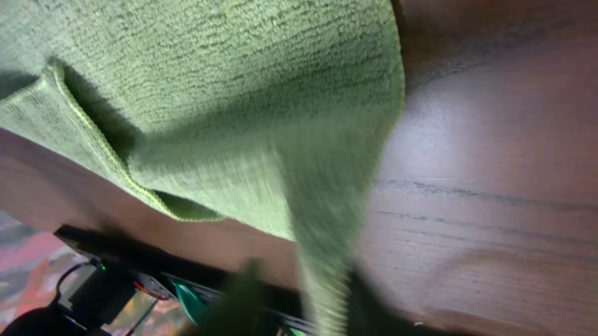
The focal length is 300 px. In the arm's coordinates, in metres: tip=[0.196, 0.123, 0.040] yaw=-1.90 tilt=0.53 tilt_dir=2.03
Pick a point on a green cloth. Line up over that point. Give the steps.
Green cloth: at (220, 102)
Going straight down, the gripper lands at: (317, 227)
Offset right in the image ≈ -0.058 m
Offset up in the image ≈ 0.018 m
Image right, in the arm's axes = (cos(yaw), sin(yaw)) = (cos(-1.90), sin(-1.90)) = (-0.323, -0.946)
Image up, in the arm's axes = (-sin(yaw), cos(yaw)) = (0.946, -0.323)
Move = offset right · image right + offset up · image up = -0.058 · (-0.323, -0.946) + 0.018 · (0.946, -0.323) = (0.036, 0.049) m
New position = tip + move = (0.196, 0.123) + (0.036, 0.049) = (0.232, 0.172) m
Distance to move = √(0.036² + 0.049²) = 0.061 m
Lined up before the move (within 0.02 m)? 0.061 ≥ 0.02, so no
